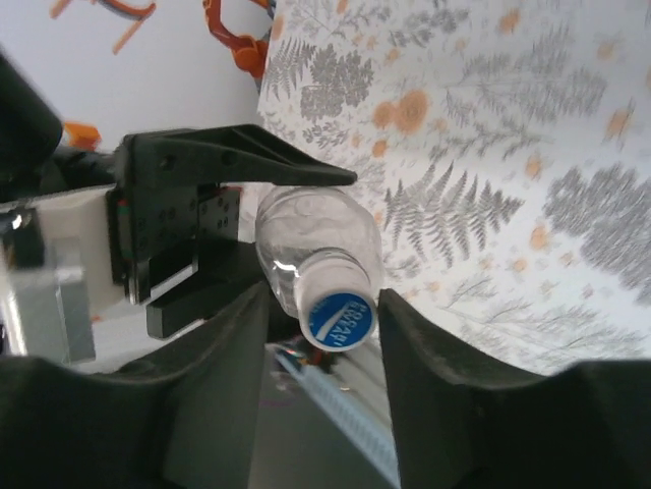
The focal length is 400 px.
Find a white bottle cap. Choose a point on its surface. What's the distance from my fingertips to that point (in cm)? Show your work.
Where the fingertips would meet: at (322, 294), depth ≈ 14.9 cm
White bottle cap: at (338, 311), depth ≈ 14.6 cm
Ahead = object depth - fingertip depth = 14.6 - 14.9 = -0.3 cm
Right of the fingertips ≈ 0.6 cm
Down from the fingertips ≈ 0.6 cm
Total distance = sqrt(ahead^2 + right^2 + down^2) = sqrt((-0.3)^2 + 0.6^2 + 0.6^2) = 0.9 cm
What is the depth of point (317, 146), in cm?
56.4
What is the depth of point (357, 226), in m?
0.181
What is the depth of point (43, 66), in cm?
57.0
